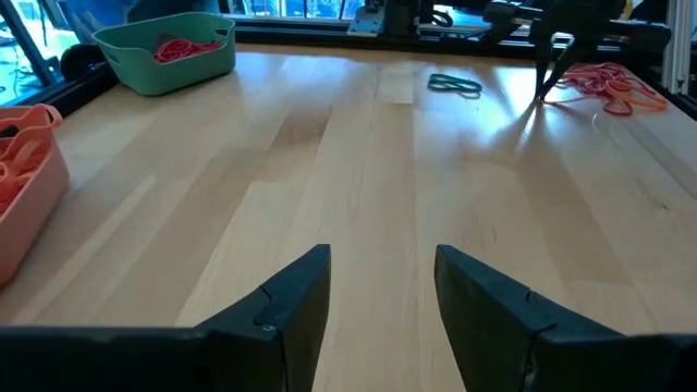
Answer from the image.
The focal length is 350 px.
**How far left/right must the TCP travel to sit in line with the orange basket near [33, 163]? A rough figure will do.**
243 mm left

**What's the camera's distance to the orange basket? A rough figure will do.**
254 mm

